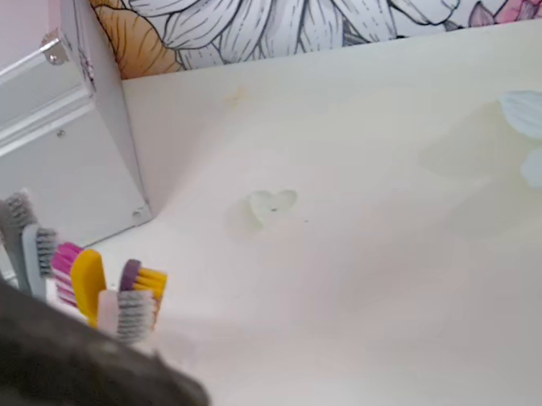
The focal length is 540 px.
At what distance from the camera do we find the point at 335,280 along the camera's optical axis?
1.214 ft

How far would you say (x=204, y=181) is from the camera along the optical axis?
0.457 m

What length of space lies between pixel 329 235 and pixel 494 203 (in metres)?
0.089

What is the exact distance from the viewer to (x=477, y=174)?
40.6 centimetres

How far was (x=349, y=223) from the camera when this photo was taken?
0.399m

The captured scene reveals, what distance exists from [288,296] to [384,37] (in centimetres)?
26.7

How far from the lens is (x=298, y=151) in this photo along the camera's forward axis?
1.492ft

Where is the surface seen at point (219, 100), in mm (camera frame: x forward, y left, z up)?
(526, 51, 87)

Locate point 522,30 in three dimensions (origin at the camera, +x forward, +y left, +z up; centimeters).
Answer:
(48.7, -16.1, 11.0)

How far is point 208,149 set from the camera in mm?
482

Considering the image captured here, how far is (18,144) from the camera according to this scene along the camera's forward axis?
0.358 m

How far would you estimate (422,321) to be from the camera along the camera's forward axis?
0.342 meters

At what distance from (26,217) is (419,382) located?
0.732 ft

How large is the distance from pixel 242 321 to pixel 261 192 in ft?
0.355

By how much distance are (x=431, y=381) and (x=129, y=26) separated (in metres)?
0.430

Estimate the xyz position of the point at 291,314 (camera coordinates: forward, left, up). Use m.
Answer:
(0.358, -0.010, -0.066)

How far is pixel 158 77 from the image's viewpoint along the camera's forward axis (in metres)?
0.581

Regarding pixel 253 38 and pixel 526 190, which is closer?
pixel 526 190

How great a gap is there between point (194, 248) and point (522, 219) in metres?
0.191
